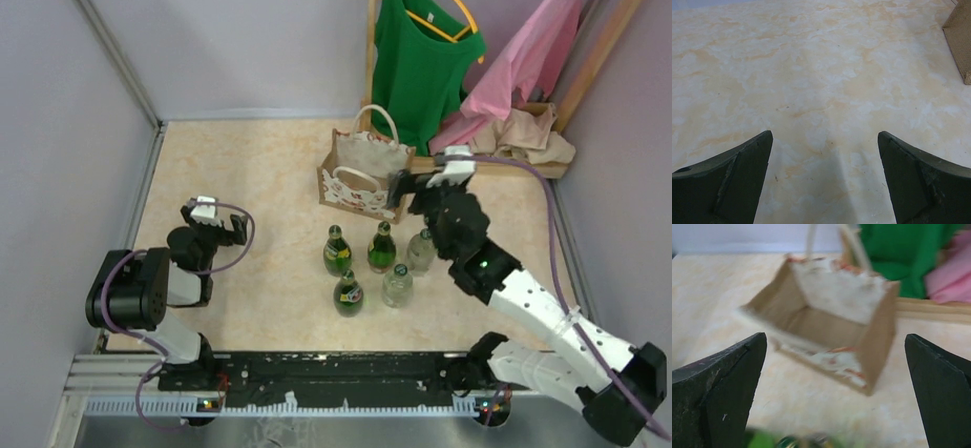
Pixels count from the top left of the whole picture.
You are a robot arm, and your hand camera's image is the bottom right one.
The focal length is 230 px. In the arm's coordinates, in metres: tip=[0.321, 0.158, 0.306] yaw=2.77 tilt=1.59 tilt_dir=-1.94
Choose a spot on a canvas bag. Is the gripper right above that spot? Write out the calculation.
Canvas bag: at (830, 320)
Where the gripper would land: (868, 438)
Error right in the picture ≈ -0.064 m
Error up in the picture ≈ 0.226 m
Picture right, in the arm's axes = (cos(yaw), sin(yaw)) = (cos(2.77), sin(2.77)) = (-0.932, 0.363)
Picture up, in the arm's axes = (-sin(yaw), cos(yaw)) = (-0.363, -0.932)
Move = error right × picture right + error up × picture up = -0.064 × (-0.932, 0.363) + 0.226 × (-0.363, -0.932) = (-0.022, -0.234) m
New position = tip + move = (0.321, 0.158) + (-0.022, -0.234) = (0.299, -0.076) m
Distance to move = √((-0.022)² + (-0.234)²) = 0.235 m
Lined up (within 0.02 m)? 0.235 ≥ 0.02, so no
